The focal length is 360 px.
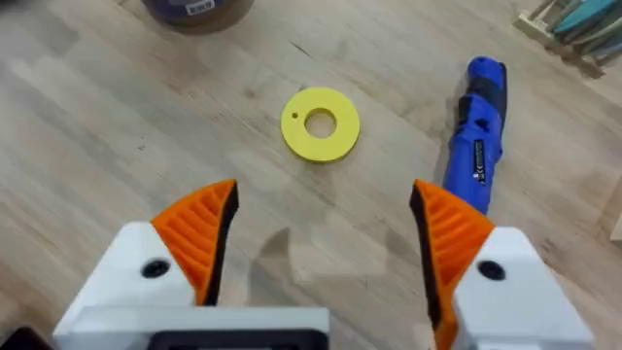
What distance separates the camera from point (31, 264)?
14.22 inches

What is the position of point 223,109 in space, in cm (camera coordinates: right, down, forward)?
(-10.7, -7.0, 41.3)

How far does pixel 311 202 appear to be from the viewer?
0.395 meters

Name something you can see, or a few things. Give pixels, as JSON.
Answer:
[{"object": "yellow ring", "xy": [319, 123]}]

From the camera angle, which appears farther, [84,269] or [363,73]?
[363,73]

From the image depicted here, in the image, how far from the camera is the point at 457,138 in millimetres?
394

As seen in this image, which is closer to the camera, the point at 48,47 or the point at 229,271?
the point at 229,271

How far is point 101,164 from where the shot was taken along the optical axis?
1.277 feet

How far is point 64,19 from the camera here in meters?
0.427

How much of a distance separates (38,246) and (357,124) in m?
0.359

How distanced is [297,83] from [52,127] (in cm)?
27.9

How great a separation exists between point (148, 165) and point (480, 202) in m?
0.358

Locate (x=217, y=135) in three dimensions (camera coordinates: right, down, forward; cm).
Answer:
(-11.2, -3.8, 40.5)

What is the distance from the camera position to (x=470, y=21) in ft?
1.524

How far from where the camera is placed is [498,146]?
0.384m

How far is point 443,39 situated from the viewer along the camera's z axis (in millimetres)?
455

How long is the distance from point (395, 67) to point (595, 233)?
0.302m
